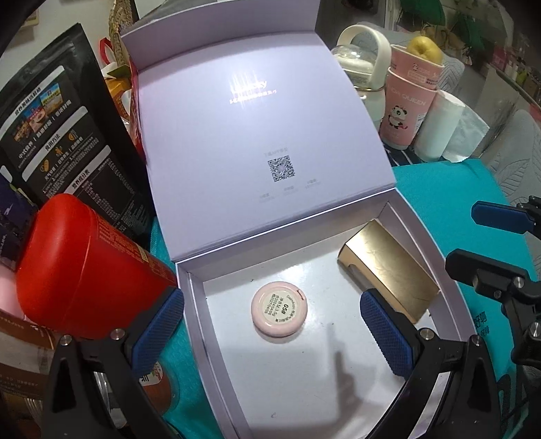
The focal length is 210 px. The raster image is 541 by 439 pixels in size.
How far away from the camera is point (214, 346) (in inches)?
6.35

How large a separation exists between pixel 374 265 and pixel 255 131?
6.06 inches

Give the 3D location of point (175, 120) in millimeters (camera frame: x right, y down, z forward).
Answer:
(-86, -91, 165)

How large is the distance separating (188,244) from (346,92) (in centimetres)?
21.2

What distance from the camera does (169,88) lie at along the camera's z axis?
16.6cm

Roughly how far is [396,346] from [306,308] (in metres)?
0.11

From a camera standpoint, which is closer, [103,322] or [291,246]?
[103,322]

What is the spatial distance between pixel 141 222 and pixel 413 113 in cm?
40.2

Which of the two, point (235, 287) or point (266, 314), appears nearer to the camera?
point (266, 314)

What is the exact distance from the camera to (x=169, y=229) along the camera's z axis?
0.16m

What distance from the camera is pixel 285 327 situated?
0.522 feet

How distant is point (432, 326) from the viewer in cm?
15.6

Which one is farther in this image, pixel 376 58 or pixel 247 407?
pixel 376 58

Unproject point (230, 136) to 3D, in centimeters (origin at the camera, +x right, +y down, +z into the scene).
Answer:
(-3.4, -7.1, 17.0)

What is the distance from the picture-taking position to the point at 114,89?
0.817ft

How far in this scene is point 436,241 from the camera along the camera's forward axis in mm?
207

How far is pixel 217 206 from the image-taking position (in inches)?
6.53

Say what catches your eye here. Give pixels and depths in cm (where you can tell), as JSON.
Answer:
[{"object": "flat gold case", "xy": [388, 267], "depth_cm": 16.2}, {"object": "lilac gift box", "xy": [192, 317], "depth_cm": 14.9}, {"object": "round pink compact", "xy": [277, 309], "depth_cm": 16.7}, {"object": "red canister", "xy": [84, 266]}, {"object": "black snack pouch", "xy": [51, 130]}]
